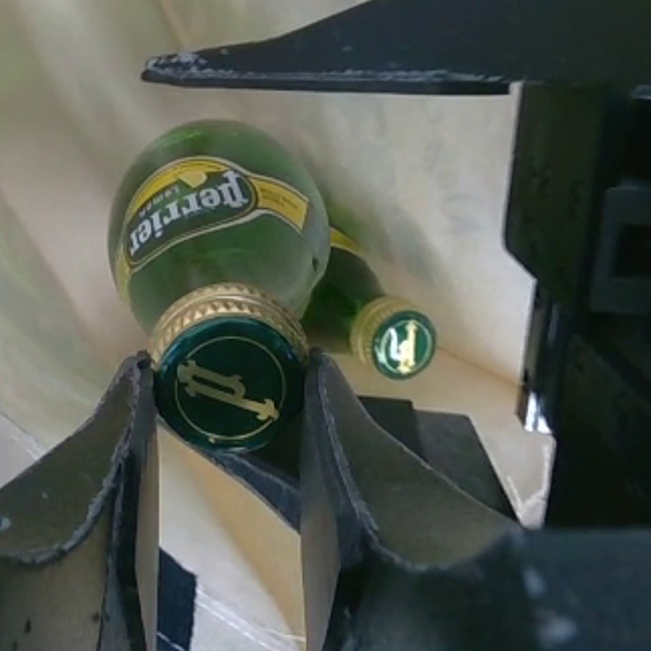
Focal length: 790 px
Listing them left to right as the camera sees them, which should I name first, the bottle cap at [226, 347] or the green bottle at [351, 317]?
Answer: the bottle cap
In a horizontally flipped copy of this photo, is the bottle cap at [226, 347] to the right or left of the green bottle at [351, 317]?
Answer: right
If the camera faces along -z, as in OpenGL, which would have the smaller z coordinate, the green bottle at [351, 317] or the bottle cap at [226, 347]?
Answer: the green bottle
